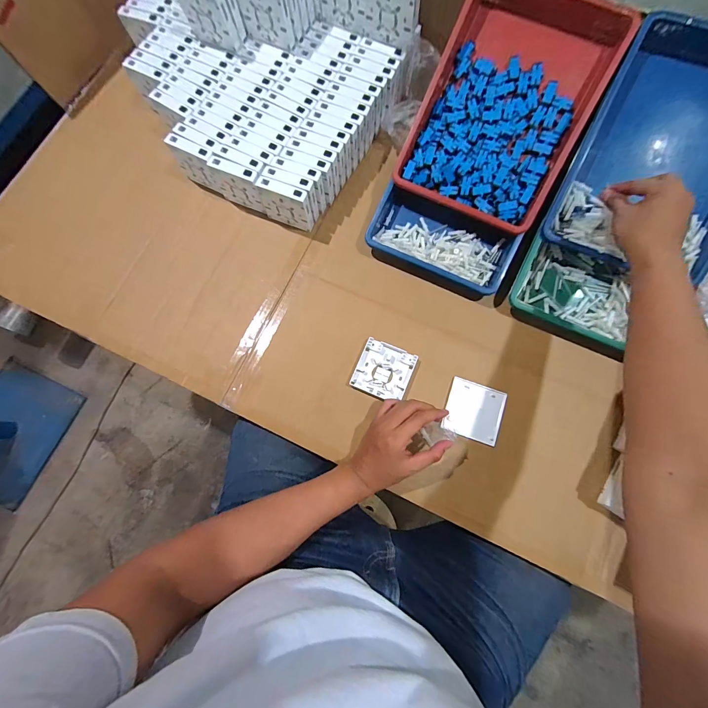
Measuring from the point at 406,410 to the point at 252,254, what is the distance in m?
0.397

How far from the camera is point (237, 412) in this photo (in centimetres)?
54.8

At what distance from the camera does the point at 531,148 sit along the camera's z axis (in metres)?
0.531

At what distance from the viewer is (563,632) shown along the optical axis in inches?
44.19

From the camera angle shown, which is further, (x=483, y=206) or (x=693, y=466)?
(x=483, y=206)

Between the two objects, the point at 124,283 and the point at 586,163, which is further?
the point at 124,283

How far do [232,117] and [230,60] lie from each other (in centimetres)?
12.3

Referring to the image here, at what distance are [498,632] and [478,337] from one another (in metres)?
0.410

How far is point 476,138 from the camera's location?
53.7cm

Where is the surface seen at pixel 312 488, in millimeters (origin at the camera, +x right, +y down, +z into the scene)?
(-53, 171, 428)

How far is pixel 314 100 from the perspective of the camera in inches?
22.64

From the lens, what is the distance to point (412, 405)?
46.9 centimetres

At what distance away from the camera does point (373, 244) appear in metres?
0.569

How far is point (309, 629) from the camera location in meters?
0.275

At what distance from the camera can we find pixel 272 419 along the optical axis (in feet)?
1.824

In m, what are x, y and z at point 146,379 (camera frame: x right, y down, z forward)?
(-0.810, 0.099, 1.307)

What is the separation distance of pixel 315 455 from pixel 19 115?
1.428m

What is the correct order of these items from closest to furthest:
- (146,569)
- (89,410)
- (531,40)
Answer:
(146,569), (531,40), (89,410)

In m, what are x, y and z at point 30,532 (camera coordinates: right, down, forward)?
(-1.128, 0.623, 1.169)

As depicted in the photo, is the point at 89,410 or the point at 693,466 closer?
the point at 693,466

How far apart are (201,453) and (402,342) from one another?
1.002 meters

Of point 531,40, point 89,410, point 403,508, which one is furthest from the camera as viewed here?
point 89,410

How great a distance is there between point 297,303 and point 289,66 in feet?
1.373
